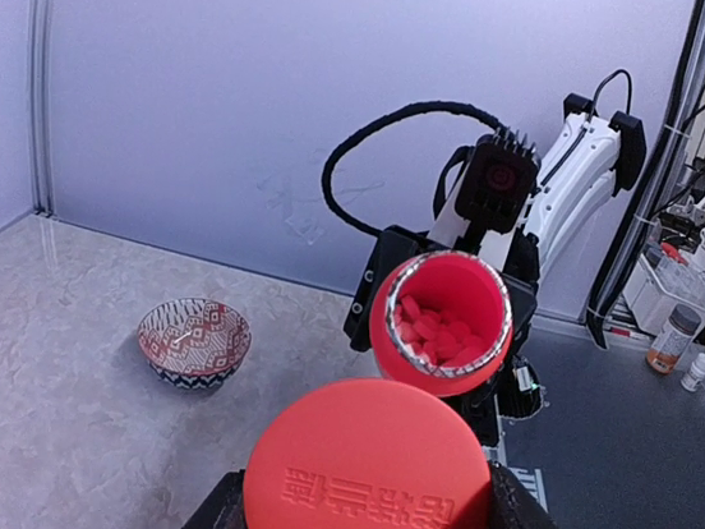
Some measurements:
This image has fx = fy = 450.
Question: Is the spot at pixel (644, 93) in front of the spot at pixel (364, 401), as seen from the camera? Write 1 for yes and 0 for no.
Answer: 0

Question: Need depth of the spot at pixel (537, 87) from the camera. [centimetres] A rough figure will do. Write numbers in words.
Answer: fifty-five centimetres

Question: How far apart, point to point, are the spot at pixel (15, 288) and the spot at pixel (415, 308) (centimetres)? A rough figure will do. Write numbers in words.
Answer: fifty-nine centimetres

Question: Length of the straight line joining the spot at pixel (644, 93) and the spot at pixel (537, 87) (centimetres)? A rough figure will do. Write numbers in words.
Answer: seventeen centimetres

